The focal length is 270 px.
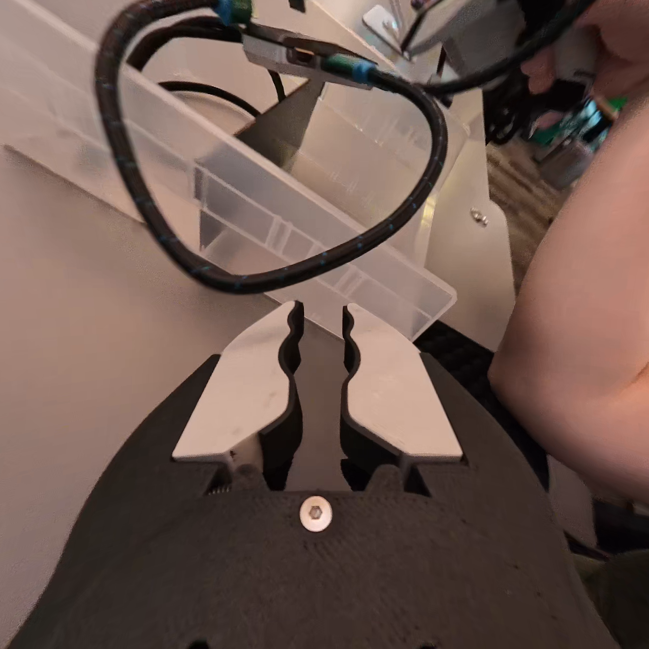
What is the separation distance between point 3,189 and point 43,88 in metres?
0.079

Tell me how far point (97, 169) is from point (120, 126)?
96 mm

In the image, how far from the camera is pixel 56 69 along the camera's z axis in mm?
110

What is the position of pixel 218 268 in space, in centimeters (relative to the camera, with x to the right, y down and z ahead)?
(-3.4, -1.8, 8.6)

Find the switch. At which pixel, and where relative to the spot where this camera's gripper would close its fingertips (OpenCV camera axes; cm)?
[270,52], offset (-3.3, -15.7, 2.3)

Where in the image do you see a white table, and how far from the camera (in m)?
[70, 316], 0.147 m

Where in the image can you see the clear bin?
(380,272)

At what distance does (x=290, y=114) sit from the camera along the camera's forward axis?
8.17 inches

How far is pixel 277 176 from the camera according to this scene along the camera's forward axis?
116 mm

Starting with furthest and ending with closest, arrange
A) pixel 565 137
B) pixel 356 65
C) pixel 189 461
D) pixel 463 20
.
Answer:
1. pixel 565 137
2. pixel 463 20
3. pixel 356 65
4. pixel 189 461

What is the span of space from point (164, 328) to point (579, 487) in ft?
1.976

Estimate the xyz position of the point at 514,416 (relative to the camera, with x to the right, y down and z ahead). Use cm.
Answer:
(16.2, 7.8, 23.1)

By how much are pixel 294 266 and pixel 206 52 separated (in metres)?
0.370

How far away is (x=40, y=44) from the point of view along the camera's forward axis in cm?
10.3

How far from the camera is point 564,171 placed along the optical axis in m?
3.127

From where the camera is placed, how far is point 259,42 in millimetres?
165

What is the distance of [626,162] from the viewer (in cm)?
18.1

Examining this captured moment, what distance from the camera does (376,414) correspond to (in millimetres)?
73

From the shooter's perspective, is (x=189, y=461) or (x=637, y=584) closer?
(x=189, y=461)

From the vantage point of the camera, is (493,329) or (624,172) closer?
(624,172)
